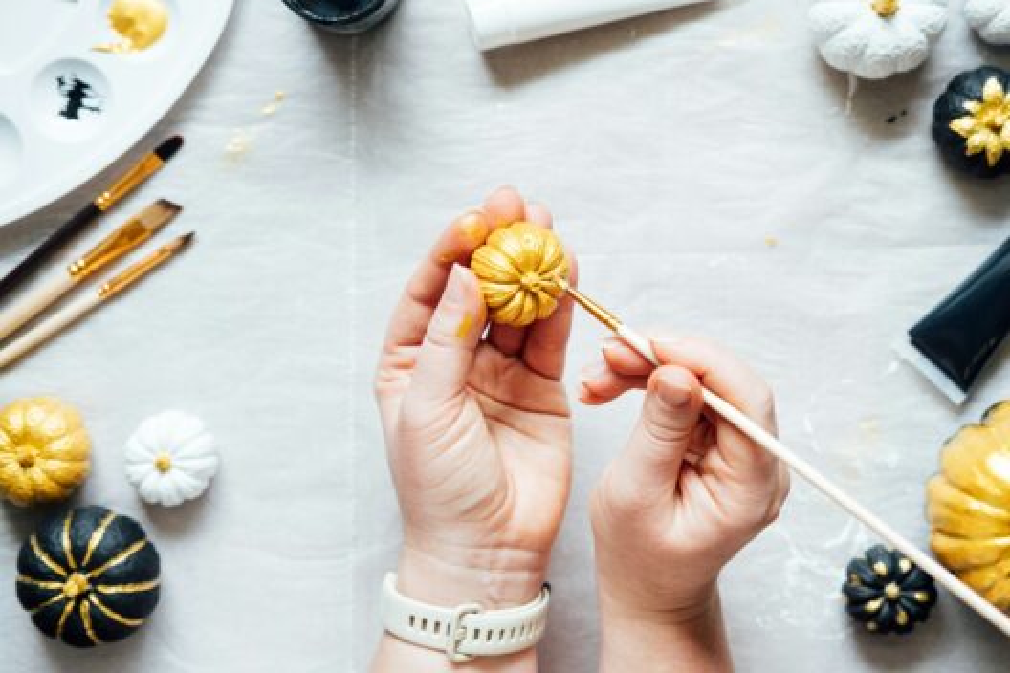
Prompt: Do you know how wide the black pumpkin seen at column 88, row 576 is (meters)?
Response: 0.061m

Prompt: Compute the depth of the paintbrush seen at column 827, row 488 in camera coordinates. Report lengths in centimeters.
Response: 65.6cm

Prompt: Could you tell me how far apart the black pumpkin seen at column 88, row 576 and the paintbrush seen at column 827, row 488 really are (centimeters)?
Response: 32.2cm

